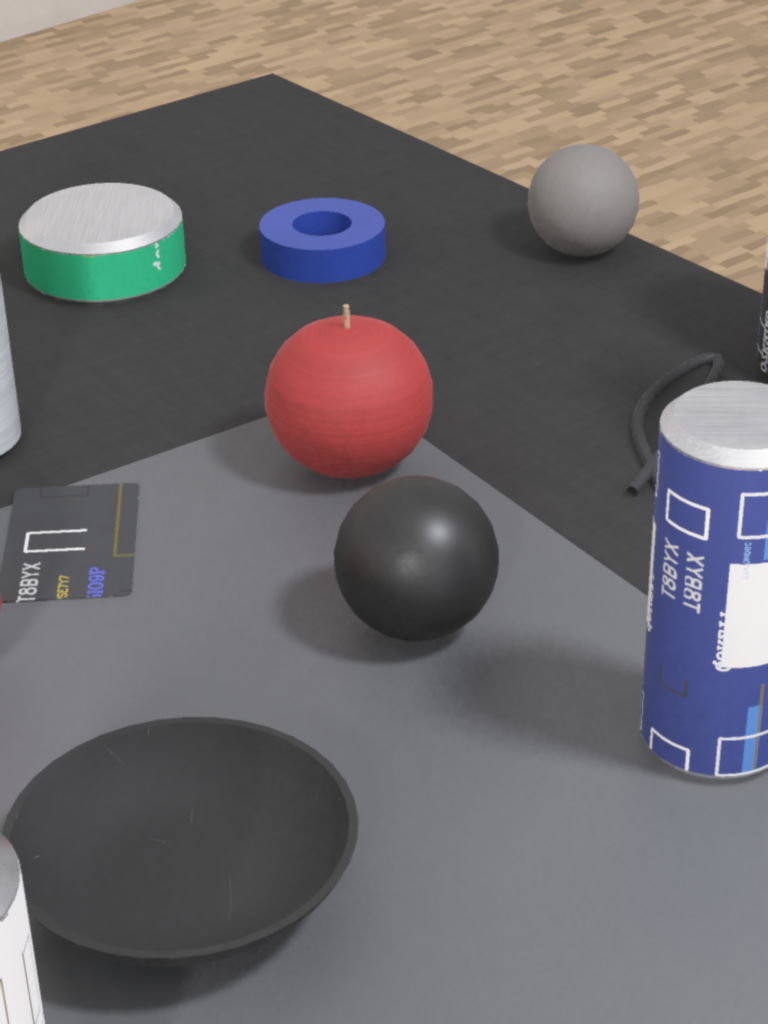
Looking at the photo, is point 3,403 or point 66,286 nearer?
point 3,403

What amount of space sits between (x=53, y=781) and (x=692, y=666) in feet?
0.71

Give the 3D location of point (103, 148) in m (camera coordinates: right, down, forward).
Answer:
(-0.170, -0.220, 1.198)

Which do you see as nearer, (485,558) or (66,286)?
(485,558)

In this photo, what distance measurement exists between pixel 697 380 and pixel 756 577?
0.31 m

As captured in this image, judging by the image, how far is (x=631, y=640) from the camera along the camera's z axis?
2.495ft

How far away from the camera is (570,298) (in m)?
1.01

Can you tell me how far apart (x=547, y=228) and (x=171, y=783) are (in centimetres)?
45.6

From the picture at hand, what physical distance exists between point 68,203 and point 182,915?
0.51m

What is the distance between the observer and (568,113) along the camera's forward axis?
295.5 centimetres

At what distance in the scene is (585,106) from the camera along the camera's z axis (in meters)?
2.98

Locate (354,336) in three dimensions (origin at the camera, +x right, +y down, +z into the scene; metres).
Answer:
(-0.012, -0.074, 0.834)

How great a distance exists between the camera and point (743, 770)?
68.4cm

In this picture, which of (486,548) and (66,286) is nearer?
(486,548)

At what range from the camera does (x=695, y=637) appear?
65.7 cm

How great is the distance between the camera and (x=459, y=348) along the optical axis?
97.1 cm

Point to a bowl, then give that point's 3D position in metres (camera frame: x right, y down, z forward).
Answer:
[181, 840], at (-0.068, 0.110, 0.663)

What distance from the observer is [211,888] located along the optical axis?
0.64 meters
